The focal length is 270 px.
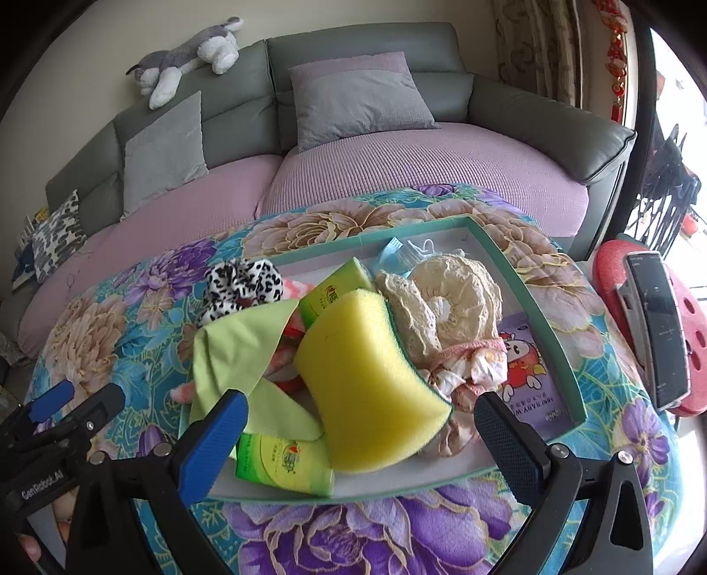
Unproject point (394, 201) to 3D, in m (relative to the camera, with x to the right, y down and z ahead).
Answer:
(0.053, -0.160, 0.369)

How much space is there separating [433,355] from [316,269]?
0.17 meters

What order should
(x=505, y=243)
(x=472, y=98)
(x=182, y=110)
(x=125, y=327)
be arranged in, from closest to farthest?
(x=505, y=243), (x=125, y=327), (x=182, y=110), (x=472, y=98)

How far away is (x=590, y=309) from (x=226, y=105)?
1168 mm

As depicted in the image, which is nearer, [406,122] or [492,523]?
[492,523]

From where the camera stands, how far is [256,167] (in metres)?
0.68

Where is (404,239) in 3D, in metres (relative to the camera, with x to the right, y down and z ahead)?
(0.048, -0.076, 0.271)

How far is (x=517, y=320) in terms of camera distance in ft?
0.63

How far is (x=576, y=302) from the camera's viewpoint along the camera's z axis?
196mm

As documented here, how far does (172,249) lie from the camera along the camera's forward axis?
0.42m

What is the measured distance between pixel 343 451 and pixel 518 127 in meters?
0.92

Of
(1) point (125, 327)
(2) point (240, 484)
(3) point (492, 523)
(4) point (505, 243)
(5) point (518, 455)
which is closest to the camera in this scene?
(5) point (518, 455)

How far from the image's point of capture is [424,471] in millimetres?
150

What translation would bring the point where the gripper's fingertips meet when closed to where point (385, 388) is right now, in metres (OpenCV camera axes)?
(0.012, 0.001, 0.000)

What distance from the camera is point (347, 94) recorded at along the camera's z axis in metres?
0.59

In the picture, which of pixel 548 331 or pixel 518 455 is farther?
pixel 548 331

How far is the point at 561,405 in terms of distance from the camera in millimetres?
139

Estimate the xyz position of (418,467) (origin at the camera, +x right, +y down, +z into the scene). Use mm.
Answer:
(39, 100, 153)

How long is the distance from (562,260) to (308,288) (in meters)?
0.28

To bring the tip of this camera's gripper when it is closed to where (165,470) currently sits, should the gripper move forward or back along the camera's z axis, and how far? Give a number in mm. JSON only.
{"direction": "back", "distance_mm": 76}

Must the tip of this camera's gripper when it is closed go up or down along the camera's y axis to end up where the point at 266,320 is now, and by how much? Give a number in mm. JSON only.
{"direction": "up", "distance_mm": 31}

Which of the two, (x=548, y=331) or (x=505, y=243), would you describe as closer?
(x=548, y=331)

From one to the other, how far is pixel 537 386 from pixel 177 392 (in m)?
0.27

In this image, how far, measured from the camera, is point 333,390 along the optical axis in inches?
5.90

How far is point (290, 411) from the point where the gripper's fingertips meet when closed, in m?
0.06

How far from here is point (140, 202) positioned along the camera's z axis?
65.2 centimetres

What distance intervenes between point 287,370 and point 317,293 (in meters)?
0.07
